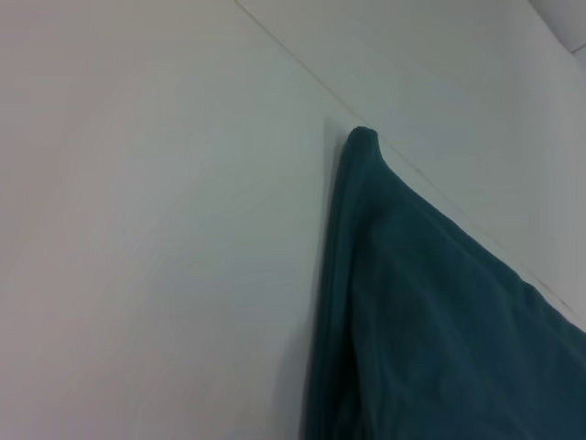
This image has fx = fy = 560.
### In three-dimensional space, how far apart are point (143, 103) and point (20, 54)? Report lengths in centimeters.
The Euclidean distance from point (143, 103) to point (20, 54) measures 4.5cm.

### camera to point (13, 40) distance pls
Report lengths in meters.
Point (13, 40) appears at a camera distance of 0.187m.

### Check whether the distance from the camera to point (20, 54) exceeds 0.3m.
no

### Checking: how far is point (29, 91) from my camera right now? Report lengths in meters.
From where the picture was taken, point (29, 91) is about 0.184m away.

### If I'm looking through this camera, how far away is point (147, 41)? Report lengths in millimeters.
The z-distance from the camera to point (147, 41) is 232mm.

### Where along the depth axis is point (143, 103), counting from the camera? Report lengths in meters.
Along the camera's viewing axis, point (143, 103) is 0.216m out.

